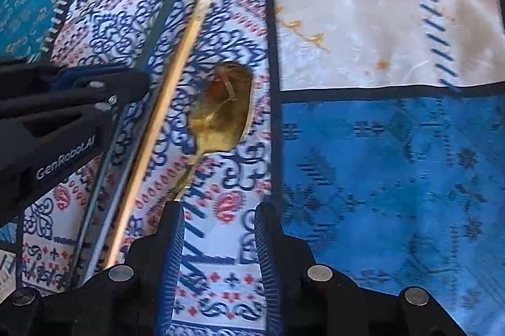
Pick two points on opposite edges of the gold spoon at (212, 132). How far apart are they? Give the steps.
True span: about 3.0 cm
Edges: (187, 124), (238, 142)
Apparent span = sqrt((238 - 187)^2 + (142 - 124)^2) = 54 px
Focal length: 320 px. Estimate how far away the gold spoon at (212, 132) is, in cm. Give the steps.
Depth = focal length * true span / apparent span = 320 * 3.0 / 54 = 17.8 cm
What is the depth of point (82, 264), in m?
0.173
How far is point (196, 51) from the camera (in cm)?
19.3
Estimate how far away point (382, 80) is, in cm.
15.9
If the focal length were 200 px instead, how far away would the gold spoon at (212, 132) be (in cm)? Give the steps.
Depth = focal length * true span / apparent span = 200 * 3.0 / 54 = 11.1 cm
